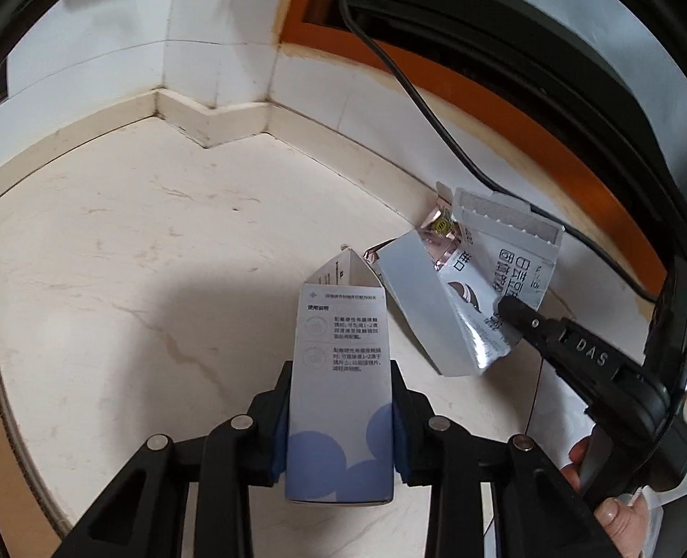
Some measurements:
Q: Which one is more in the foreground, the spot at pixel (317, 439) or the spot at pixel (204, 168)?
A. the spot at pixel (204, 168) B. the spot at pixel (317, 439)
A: B.
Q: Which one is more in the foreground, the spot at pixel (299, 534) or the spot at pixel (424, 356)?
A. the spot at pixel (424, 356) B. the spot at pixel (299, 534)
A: B.
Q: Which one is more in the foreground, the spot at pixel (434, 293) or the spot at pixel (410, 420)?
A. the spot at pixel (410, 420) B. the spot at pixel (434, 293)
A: A.
